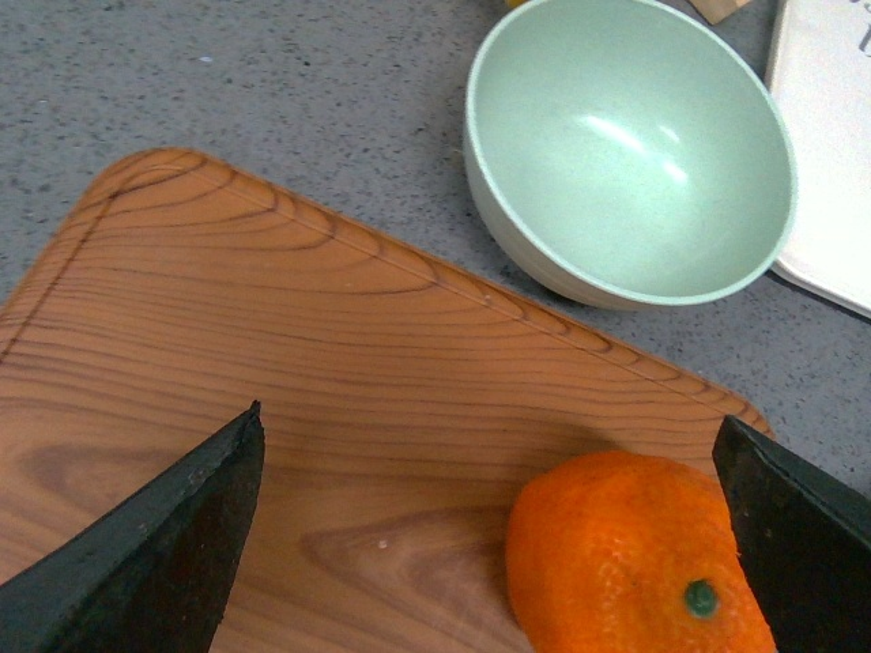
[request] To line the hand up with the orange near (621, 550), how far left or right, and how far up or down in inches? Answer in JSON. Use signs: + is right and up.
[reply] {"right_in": 1.4, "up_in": -1.9}
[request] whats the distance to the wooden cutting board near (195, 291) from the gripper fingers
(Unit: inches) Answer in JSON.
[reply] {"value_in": 5.6}
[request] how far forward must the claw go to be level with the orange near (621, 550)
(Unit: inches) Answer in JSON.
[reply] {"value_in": 0.5}
